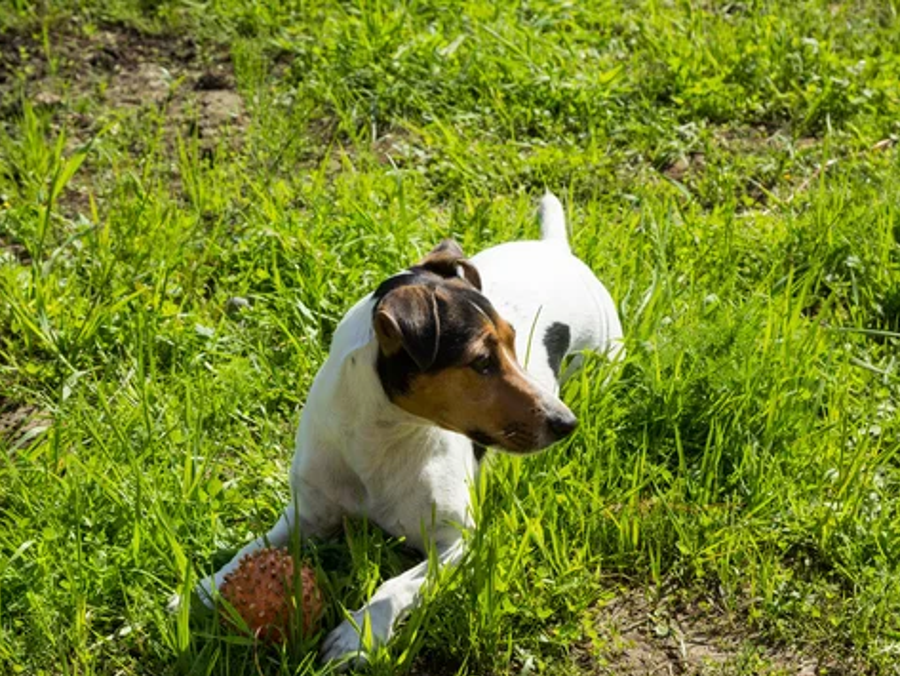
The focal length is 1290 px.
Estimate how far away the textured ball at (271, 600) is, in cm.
312.5
